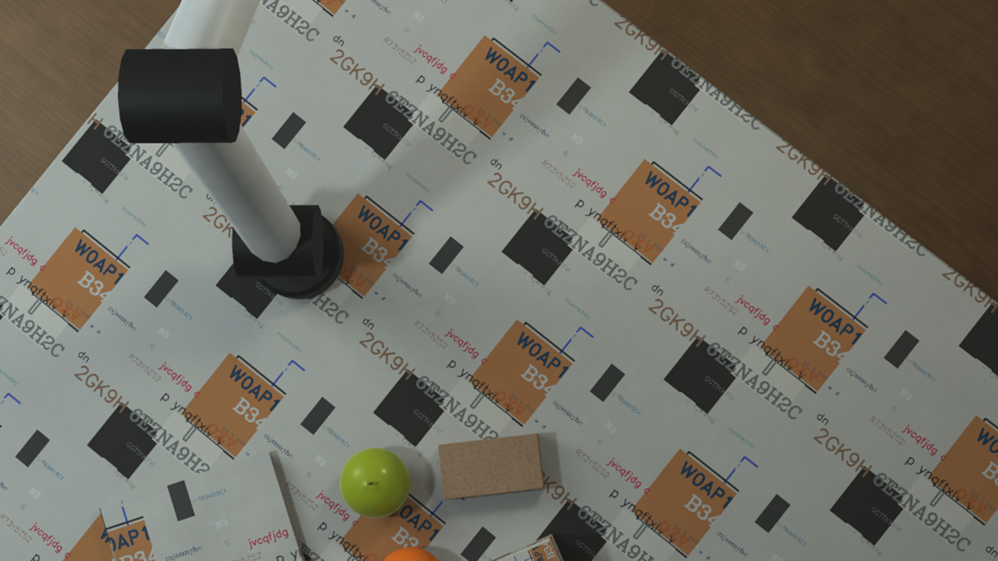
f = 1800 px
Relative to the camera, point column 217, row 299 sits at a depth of 1.60 metres.
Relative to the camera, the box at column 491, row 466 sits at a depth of 1.54 metres.
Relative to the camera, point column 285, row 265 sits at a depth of 1.47 metres.
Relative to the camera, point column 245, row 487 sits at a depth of 1.57 metres.
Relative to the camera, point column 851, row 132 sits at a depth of 2.21 metres.
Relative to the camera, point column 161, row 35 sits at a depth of 1.62 metres.
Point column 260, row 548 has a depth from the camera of 1.56 metres.
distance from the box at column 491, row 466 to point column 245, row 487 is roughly 0.22 metres
